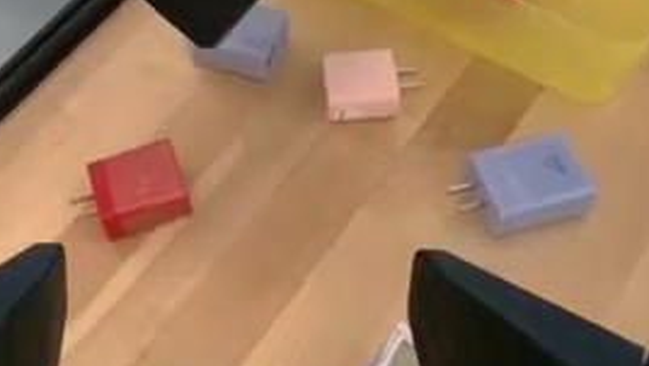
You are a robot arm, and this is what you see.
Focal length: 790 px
Estimate the camera's range to the spot at <521, 357>. (Unit: inches) Number only.
=> 3.3
I need to know: is the spot at <224, 178> over 30 inches from the camera? (Y/N)
=> N.
The spot at <398, 103>: more than 45 inches from the lens or not? (Y/N)
=> N.
Estimate how far from the lens the spot at <32, 105> is. (Unit: inches) Number only.
=> 20.7
